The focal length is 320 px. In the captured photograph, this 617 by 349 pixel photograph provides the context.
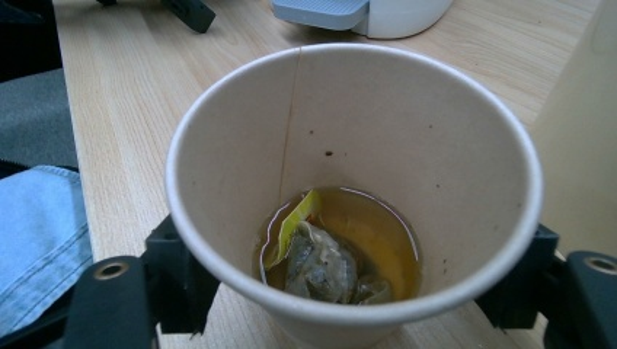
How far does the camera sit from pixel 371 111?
0.098 metres

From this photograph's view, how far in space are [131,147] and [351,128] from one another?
0.463 feet

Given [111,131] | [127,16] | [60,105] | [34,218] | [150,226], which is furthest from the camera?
[60,105]

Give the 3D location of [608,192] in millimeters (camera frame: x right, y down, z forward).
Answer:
(104, 6, 109)

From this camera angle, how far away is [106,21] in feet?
0.972

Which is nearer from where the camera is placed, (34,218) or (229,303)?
(229,303)

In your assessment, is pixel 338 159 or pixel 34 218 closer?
pixel 338 159

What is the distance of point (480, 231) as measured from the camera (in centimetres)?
7.2

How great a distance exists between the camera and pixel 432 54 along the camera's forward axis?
0.784 feet

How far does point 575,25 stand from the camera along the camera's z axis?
0.261m

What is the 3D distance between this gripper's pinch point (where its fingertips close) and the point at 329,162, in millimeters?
15

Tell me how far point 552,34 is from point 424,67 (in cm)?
25.2

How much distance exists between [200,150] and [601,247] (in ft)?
0.476

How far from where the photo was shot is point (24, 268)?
20.1 centimetres

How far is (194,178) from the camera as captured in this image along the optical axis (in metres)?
0.072

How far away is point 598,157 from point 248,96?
0.400 ft

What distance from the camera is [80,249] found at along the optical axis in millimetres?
211

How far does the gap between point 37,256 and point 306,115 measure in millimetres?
218

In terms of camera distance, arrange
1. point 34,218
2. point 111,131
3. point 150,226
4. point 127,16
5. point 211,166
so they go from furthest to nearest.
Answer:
point 127,16
point 34,218
point 111,131
point 150,226
point 211,166

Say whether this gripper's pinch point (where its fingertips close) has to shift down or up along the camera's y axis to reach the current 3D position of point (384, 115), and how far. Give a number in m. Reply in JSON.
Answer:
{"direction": "up", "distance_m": 0.025}

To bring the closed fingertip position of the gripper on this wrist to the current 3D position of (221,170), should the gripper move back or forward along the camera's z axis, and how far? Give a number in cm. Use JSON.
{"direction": "back", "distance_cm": 2.7}

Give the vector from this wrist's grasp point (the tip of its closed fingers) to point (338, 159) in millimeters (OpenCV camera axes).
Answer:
(3, -12, 9)

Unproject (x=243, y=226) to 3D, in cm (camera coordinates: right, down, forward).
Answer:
(-2.1, 1.7, 10.2)

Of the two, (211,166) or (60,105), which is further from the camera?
(60,105)

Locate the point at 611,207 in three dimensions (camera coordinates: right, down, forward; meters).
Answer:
(0.105, 0.011, 0.109)

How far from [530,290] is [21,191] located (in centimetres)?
32.5

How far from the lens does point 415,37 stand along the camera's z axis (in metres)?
0.257
